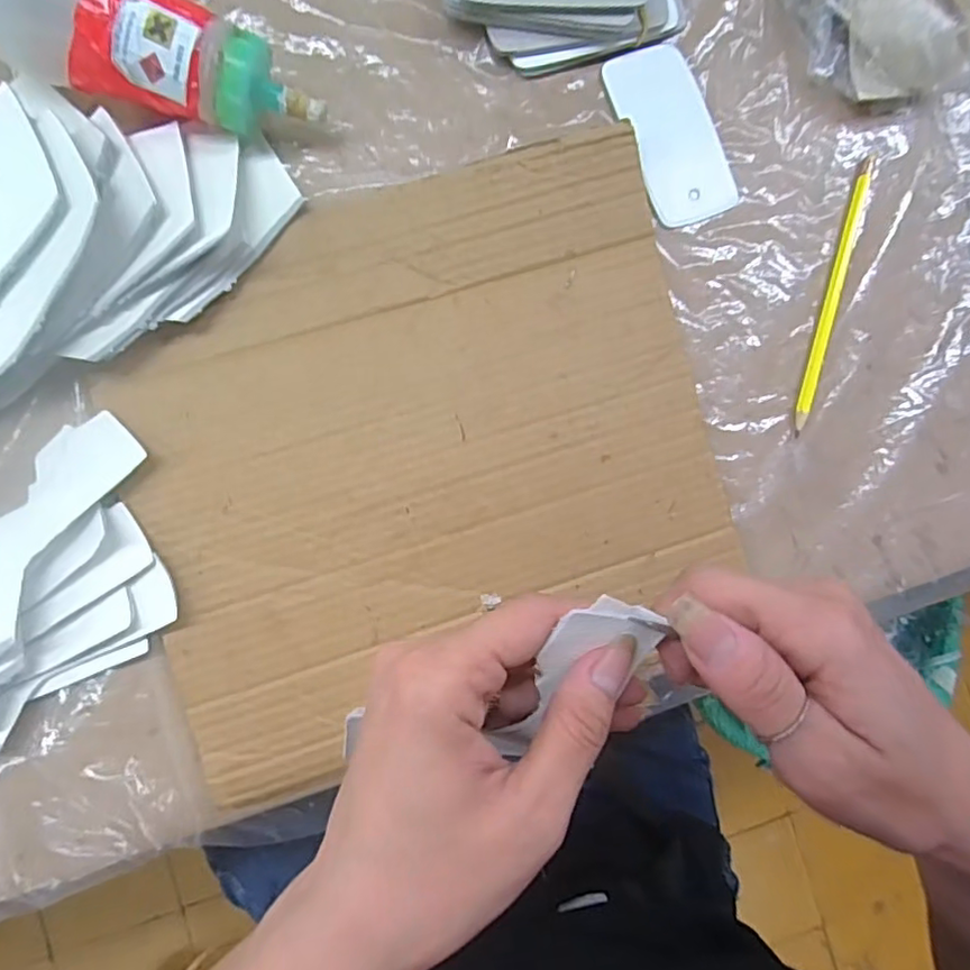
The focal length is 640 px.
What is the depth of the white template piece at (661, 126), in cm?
36.9
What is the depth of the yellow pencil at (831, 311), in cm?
37.3
